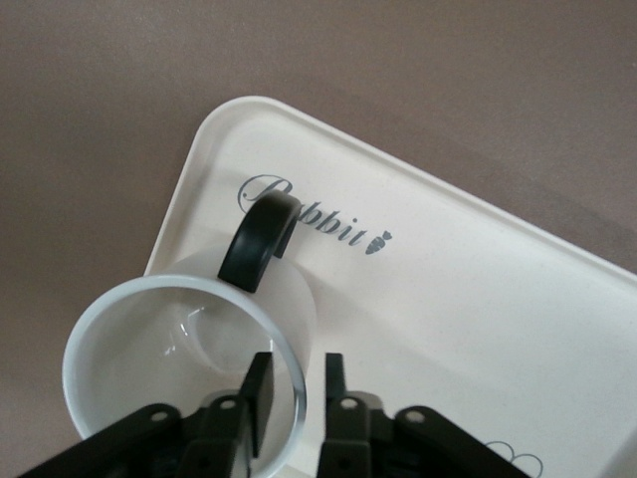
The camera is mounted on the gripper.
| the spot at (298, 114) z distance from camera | 20 centimeters |
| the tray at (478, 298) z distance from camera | 21 centimeters |
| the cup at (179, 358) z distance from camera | 22 centimeters |
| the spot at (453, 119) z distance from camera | 20 centimeters |
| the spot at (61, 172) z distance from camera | 22 centimeters |
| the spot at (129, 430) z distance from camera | 10 centimeters |
